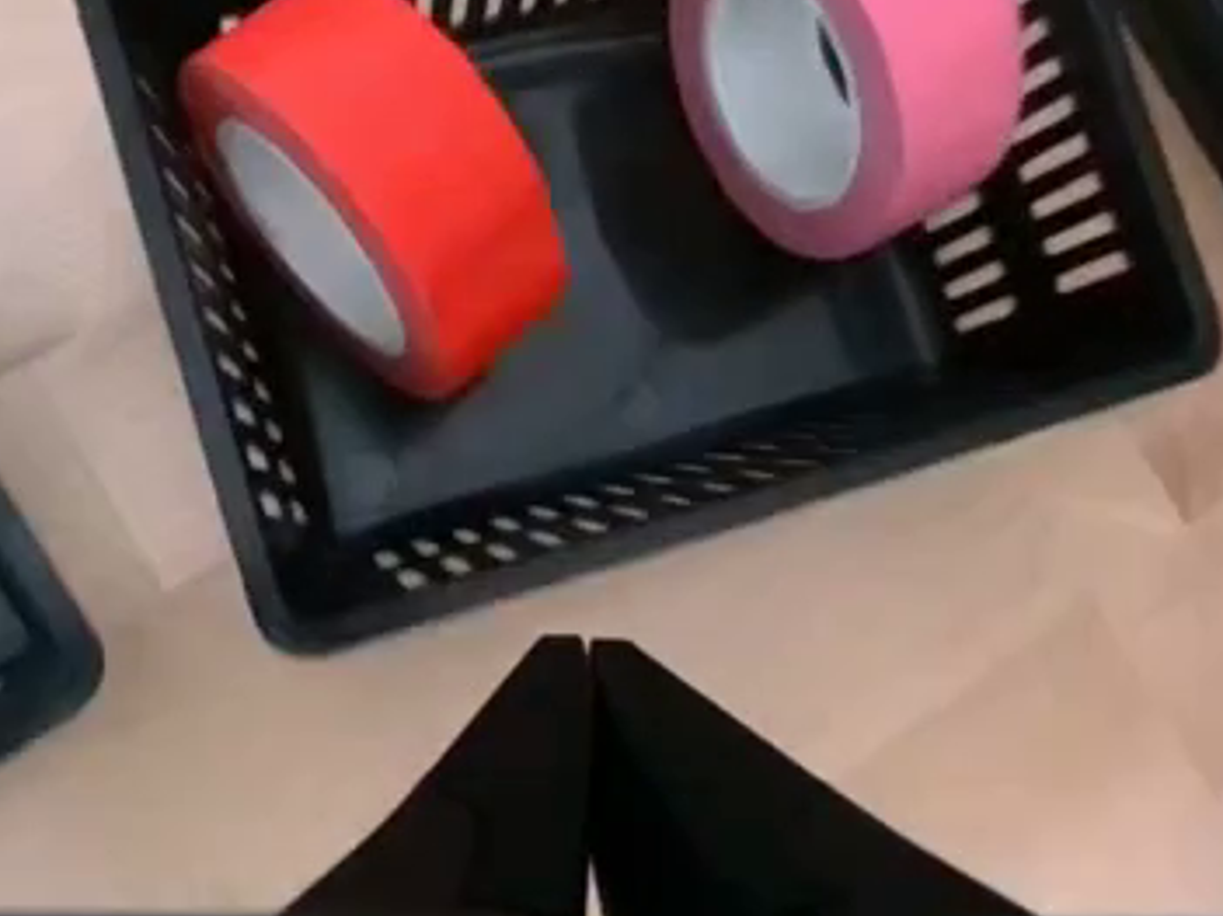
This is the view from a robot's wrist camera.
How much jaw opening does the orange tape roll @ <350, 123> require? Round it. 6 cm.
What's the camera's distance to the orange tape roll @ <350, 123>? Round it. 15 cm.
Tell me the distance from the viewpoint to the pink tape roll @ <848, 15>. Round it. 16 cm.
